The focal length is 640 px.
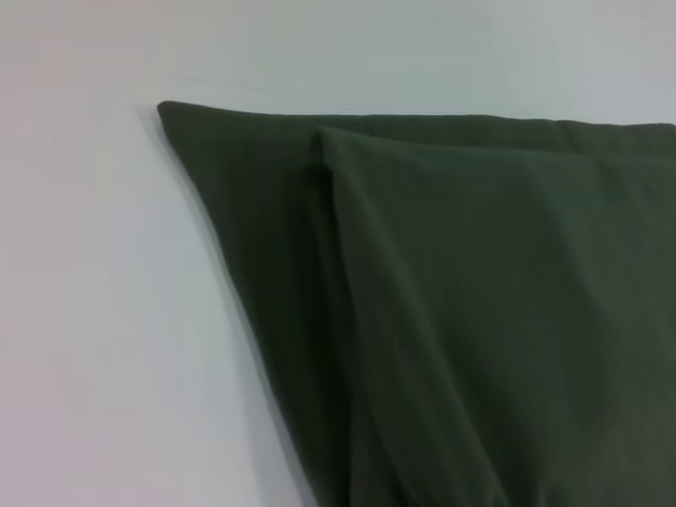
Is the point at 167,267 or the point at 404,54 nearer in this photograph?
the point at 167,267

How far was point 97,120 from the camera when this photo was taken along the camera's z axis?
0.259 metres

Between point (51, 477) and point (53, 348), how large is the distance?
0.131ft

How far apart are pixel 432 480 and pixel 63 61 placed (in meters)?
0.221

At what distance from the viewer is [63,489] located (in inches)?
6.90

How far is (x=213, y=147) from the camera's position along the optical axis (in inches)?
10.84

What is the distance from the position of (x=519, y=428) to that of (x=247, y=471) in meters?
0.104

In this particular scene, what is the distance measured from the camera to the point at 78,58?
276 millimetres

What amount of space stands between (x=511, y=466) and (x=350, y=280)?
0.295 ft

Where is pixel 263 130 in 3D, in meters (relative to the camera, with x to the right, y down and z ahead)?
(-0.031, -0.058, 0.292)

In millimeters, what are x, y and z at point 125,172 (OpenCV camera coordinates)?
(-79, -33, 249)

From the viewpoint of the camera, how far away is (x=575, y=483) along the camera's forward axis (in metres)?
0.236

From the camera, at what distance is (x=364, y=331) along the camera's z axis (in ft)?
0.792

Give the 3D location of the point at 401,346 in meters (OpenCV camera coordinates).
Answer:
(0.027, 0.034, 0.241)

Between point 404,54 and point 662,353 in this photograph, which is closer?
point 662,353

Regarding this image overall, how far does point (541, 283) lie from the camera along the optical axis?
302 mm

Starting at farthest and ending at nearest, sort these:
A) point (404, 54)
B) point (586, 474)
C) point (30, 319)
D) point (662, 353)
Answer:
point (404, 54)
point (662, 353)
point (586, 474)
point (30, 319)

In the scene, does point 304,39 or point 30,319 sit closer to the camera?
point 30,319

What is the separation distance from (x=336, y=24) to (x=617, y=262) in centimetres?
20.4

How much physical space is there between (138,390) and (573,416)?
0.164 m

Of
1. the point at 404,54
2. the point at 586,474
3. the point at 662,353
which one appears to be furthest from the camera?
the point at 404,54

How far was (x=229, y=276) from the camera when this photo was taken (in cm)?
23.8

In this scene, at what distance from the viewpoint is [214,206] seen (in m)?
0.255
